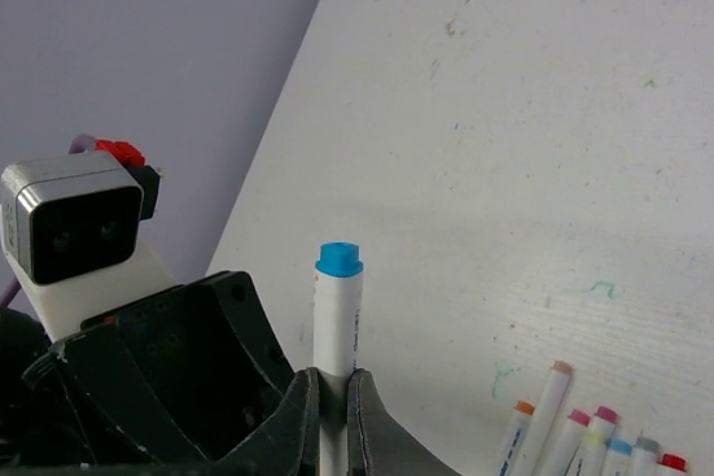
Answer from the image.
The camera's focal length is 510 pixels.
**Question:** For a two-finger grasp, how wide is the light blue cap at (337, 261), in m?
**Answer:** 0.010 meters

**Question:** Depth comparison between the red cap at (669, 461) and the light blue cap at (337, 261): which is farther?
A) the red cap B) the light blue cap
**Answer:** A)

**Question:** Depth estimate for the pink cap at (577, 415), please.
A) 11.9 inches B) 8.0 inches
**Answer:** A)

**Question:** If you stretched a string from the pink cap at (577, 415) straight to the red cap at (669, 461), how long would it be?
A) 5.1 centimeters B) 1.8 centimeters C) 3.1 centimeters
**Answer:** A)

